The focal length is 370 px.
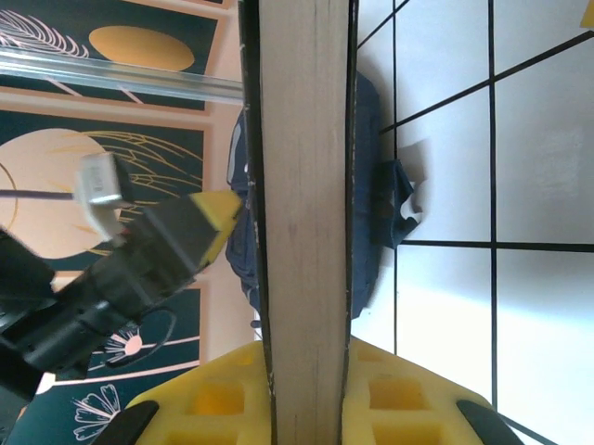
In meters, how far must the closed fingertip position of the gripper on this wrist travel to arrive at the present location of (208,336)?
0.756

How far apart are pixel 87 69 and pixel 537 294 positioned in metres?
0.819

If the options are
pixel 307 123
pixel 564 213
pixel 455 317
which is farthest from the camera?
pixel 455 317

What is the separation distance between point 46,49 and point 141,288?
64.5cm

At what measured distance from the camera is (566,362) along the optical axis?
0.178 meters

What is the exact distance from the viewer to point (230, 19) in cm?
56.6

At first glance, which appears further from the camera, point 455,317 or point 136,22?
point 136,22

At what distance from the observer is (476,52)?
9.14 inches

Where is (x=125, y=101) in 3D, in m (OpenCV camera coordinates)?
(-0.355, -0.260, 0.755)

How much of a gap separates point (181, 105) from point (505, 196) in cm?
73.3

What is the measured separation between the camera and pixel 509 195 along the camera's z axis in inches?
8.24

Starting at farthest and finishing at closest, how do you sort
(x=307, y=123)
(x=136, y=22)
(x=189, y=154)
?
(x=189, y=154) → (x=136, y=22) → (x=307, y=123)

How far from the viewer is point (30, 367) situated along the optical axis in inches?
10.99

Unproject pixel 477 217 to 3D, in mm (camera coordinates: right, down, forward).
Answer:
(114, -6, 230)

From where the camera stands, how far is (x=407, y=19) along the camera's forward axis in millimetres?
299

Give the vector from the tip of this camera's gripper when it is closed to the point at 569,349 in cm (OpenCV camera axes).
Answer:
(13.0, 2.5, 8.3)

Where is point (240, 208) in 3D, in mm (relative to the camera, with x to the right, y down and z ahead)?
(-46, -15, 301)

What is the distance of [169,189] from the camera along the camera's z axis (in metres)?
0.784

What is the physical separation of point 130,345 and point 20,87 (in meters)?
0.546

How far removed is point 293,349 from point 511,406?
204mm

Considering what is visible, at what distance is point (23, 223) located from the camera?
0.696m

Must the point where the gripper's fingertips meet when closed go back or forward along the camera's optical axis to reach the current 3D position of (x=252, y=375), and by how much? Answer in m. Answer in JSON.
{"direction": "back", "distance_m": 0.022}

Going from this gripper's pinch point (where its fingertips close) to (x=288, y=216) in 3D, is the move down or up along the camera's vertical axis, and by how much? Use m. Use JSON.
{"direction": "up", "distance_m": 0.036}

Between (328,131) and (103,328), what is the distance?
11.40 inches

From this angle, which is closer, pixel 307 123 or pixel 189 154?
pixel 307 123

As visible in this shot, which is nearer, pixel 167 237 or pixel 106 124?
pixel 167 237

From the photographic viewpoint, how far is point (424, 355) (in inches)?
10.80
